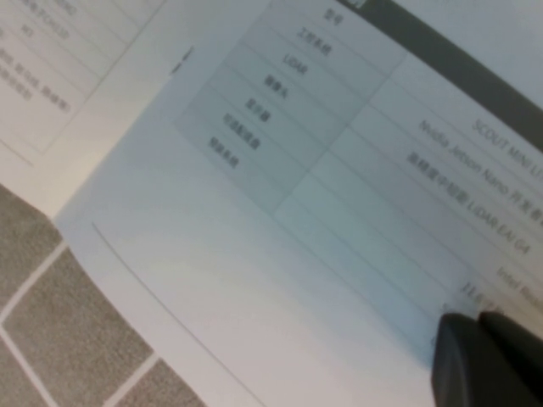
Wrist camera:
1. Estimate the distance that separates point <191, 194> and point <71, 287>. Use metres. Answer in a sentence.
In the real scene, point <191, 194> and point <71, 287> are separated by 0.051 metres, point to point.
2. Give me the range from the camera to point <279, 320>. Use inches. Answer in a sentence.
From the viewpoint of this photo, point <279, 320> is 5.3 inches away.
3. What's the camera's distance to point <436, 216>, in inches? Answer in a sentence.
In camera coordinates, point <436, 216> has a depth of 4.9 inches.
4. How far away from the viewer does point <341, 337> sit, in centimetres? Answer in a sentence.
The camera is separated from point <341, 337> by 13.0 centimetres.
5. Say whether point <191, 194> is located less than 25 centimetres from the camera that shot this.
Yes
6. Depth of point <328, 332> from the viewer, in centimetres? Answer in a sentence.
Measured from the camera, point <328, 332> is 13.1 centimetres away.
